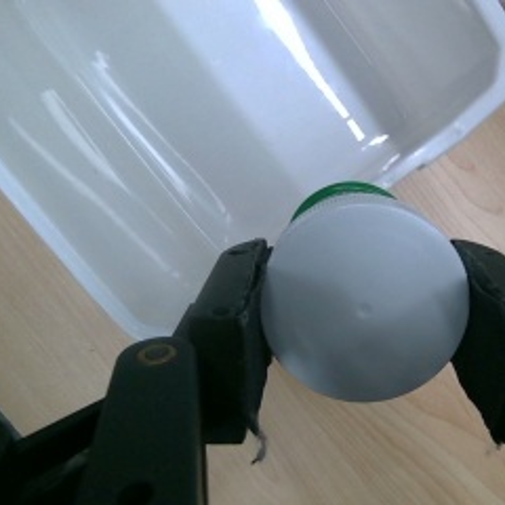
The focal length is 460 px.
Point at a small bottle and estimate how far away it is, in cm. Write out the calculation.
Position in the image: (367, 299)
Endpoints: (278, 243), (450, 357)
Size in the image = √((450 − 278)² + (357 − 243)²) = 206 px
Actual size ≈ 3.9 cm
Distance from the camera = focal length × actual size ÷ size in the image = 460 × 3.9 ÷ 206 = 8.7 cm
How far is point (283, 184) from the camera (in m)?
0.29
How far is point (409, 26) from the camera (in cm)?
26.1
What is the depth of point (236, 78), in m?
0.28
